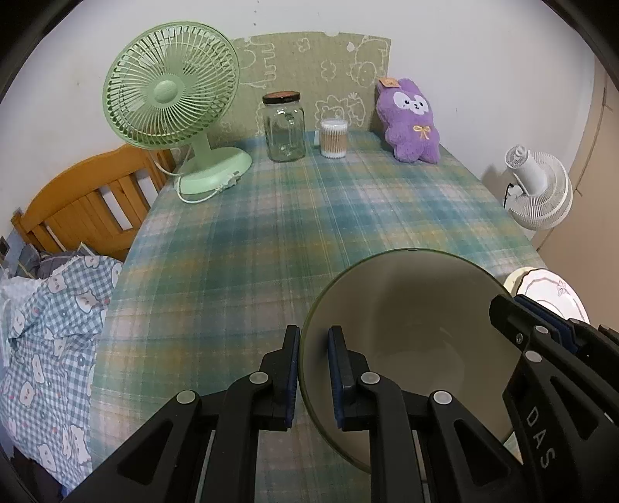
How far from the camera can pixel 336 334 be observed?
108 millimetres

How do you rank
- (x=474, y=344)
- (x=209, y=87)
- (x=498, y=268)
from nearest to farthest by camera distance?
1. (x=474, y=344)
2. (x=209, y=87)
3. (x=498, y=268)

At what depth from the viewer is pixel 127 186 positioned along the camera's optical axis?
19.49 inches

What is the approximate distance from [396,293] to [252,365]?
5.90 inches

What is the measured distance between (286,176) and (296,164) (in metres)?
0.05

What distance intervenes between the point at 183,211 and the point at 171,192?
0.309 feet

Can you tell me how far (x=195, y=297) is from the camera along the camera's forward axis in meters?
0.26

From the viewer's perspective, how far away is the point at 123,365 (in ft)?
0.65

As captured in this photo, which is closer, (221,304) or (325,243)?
(221,304)

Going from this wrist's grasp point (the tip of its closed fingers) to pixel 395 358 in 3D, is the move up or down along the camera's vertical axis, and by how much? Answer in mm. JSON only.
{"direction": "down", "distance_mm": 24}

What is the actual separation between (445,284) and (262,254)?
22.0 centimetres

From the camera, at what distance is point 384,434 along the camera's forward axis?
0.05 meters

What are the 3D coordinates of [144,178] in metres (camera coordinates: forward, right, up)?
(0.512, -0.474, 0.257)

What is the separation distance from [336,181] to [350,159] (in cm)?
9.4

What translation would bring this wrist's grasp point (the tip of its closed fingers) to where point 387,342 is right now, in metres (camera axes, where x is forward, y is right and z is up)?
(0.014, 0.049, -0.012)

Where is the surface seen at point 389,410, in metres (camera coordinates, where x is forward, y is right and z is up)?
(0.060, 0.023, -0.042)

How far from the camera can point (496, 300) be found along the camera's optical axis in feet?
0.34

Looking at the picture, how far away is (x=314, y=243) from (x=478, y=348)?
22.7cm

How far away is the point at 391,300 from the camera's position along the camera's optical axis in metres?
0.14

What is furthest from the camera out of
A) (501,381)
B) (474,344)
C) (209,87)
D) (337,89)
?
(337,89)

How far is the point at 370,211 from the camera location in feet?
1.11

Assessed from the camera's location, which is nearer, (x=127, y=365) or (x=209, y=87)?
(x=127, y=365)

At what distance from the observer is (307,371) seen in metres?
0.10

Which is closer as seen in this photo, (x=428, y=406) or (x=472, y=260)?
(x=428, y=406)

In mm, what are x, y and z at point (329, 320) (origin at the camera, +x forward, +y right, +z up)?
(121, 9, -26)

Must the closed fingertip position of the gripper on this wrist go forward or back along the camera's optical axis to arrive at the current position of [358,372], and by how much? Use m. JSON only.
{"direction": "back", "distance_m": 0.048}

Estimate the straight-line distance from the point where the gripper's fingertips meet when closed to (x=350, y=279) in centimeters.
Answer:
3.7
